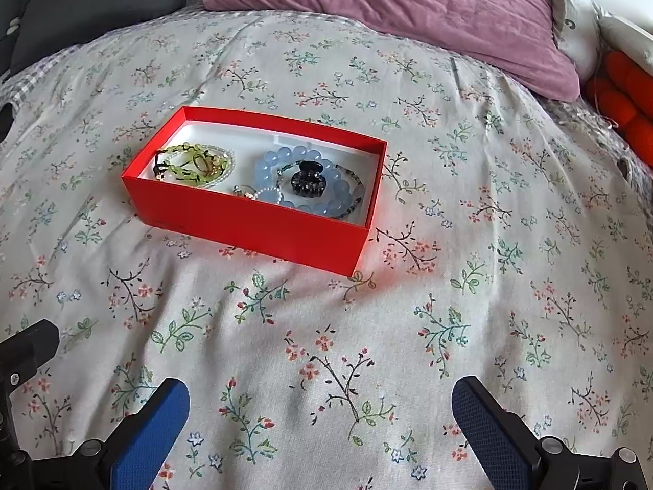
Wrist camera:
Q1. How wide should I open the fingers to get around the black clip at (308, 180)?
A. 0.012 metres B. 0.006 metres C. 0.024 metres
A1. C

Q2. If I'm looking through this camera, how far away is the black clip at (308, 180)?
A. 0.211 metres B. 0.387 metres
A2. A

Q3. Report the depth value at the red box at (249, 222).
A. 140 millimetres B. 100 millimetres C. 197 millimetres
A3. C

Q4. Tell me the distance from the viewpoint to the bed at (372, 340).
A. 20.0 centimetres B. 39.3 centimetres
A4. A

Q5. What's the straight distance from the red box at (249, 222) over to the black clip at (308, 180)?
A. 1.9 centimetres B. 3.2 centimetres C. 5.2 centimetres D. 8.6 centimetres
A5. C

